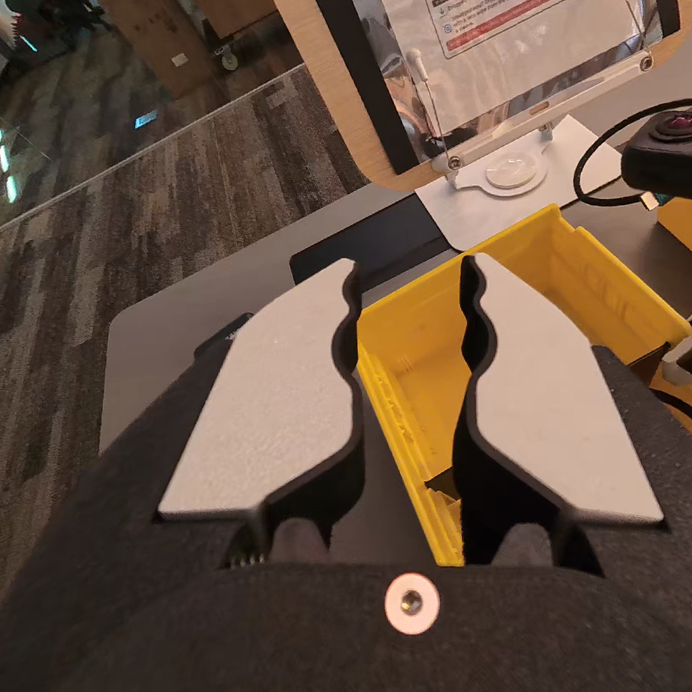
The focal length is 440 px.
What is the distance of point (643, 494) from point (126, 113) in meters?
3.772

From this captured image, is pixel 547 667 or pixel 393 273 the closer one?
pixel 547 667

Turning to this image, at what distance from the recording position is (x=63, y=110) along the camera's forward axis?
364.3 cm

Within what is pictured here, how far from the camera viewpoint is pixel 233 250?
187.7cm

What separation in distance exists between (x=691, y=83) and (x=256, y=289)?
24.14 inches

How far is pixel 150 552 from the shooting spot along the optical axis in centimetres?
6.6

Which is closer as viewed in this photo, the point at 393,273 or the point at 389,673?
the point at 389,673

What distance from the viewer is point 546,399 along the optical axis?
0.252 feet

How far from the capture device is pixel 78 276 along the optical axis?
2271 millimetres

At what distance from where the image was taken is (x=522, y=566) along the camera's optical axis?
5.4 cm

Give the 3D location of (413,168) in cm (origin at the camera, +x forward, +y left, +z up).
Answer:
(37.7, -6.4, 16.3)

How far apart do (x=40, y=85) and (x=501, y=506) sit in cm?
549.6

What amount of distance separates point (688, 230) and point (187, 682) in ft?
1.551

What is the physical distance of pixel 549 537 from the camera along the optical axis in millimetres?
64

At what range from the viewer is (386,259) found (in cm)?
53.1

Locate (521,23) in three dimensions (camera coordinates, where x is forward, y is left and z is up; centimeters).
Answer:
(31.5, -14.5, 26.7)
